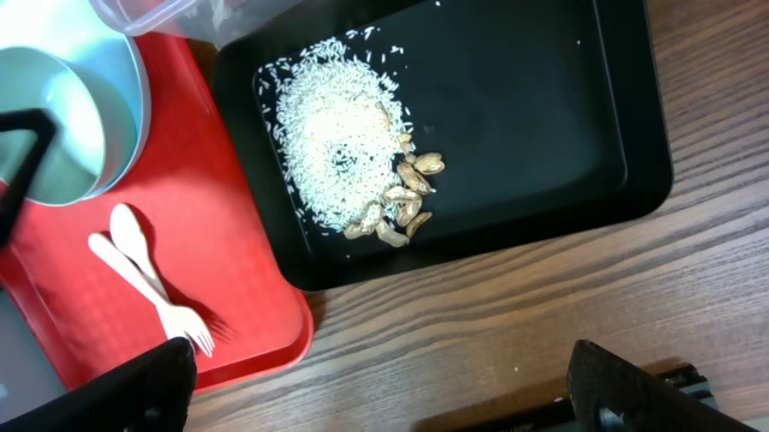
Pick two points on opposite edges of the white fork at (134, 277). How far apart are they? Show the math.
Physical span ~ 15.2 cm
Opposite edges: (89, 240), (213, 343)
Apparent span = sqrt((213 - 89)**2 + (343 - 240)**2) = 161 px
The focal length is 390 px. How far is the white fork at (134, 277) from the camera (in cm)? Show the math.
Depth = focal length * physical span / apparent span = 390 * 15.2 / 161 = 36.8 cm
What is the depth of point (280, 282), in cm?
34.2
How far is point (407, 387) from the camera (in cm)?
34.5
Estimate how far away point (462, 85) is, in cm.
27.6
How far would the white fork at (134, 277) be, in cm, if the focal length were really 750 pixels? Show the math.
Depth = focal length * physical span / apparent span = 750 * 15.2 / 161 = 70.8 cm
